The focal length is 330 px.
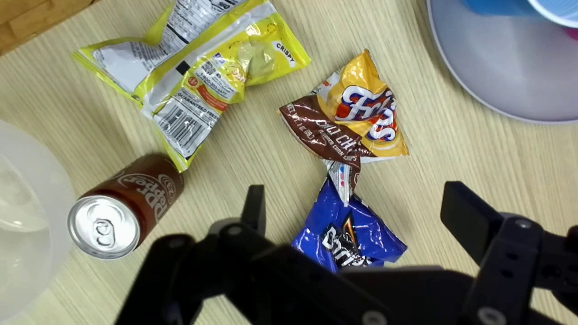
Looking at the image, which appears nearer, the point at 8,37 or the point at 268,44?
the point at 268,44

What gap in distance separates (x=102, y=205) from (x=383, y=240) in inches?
9.64

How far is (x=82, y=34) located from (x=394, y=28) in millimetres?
289

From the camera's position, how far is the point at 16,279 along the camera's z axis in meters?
0.324

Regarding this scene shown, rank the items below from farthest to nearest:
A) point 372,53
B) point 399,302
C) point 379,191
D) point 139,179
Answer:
point 379,191 → point 372,53 → point 139,179 → point 399,302

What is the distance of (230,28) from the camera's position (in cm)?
26.9

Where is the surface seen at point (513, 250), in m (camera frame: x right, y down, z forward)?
(0.063, 0.025, 0.094)

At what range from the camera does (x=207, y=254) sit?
112 mm

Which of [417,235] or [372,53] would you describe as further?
[417,235]

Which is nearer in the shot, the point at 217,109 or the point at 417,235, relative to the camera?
the point at 217,109

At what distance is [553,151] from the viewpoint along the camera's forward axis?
1.112 feet

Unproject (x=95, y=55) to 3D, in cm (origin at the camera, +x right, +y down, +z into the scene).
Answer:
(-15.9, -8.7, 26.9)

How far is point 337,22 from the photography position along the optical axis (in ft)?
0.997

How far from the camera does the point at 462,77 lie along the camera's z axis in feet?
1.007

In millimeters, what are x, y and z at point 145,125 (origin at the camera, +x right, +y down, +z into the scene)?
(-145, -37, 329)

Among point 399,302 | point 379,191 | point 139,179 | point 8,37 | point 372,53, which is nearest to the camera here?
point 399,302

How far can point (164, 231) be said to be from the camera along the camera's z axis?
36.1 cm

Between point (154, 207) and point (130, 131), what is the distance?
0.101 metres

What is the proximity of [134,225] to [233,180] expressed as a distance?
118 millimetres

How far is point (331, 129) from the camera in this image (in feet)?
0.903

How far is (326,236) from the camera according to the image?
307 millimetres

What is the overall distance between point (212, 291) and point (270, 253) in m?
0.035

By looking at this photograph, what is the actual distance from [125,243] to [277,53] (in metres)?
0.192
